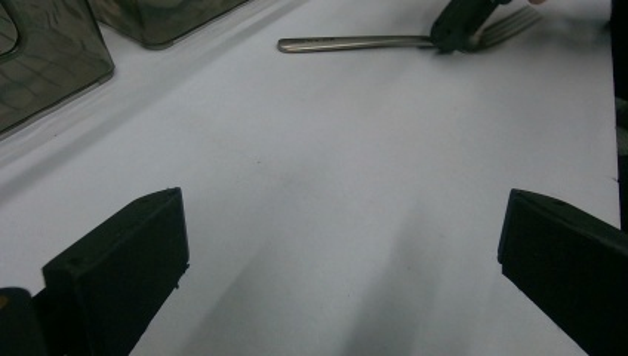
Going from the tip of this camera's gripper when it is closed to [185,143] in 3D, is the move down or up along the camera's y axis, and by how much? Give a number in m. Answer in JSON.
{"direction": "up", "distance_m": 0.024}

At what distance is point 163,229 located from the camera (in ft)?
0.243

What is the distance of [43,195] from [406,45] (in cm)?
22.7

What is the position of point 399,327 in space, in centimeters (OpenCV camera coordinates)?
(3.2, 5.5, 11.9)

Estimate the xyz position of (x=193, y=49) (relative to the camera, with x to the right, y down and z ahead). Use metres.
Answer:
(-0.075, -0.080, 0.199)

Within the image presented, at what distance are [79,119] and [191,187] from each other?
70 millimetres

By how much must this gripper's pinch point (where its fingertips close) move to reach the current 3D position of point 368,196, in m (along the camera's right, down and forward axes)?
(0.016, 0.001, 0.038)

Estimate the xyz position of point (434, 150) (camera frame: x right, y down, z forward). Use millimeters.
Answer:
(66, -15, 175)

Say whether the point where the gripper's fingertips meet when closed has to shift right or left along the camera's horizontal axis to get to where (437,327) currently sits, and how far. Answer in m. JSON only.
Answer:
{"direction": "right", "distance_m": 0.037}

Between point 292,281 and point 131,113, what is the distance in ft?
0.387

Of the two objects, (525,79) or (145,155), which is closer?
(145,155)

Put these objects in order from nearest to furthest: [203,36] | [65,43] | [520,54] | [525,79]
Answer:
[65,43] → [203,36] → [525,79] → [520,54]

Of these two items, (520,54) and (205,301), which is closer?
(205,301)

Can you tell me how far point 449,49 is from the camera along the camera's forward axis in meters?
0.229

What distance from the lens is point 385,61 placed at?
21.9 centimetres

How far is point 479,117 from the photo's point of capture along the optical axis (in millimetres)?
197

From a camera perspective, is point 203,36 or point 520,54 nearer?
point 203,36

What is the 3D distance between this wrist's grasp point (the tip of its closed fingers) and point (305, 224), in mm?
31

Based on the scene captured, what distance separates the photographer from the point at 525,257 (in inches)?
2.99

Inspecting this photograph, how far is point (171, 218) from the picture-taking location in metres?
0.076

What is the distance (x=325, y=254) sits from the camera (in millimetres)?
132

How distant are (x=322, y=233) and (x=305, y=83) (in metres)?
0.099

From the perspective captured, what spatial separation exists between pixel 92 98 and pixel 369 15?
0.666 feet

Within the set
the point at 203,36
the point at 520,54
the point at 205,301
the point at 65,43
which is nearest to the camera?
the point at 205,301

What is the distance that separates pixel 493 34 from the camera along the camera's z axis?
9.95 inches

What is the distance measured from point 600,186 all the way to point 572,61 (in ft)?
0.441

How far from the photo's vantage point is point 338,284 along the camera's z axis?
0.410ft
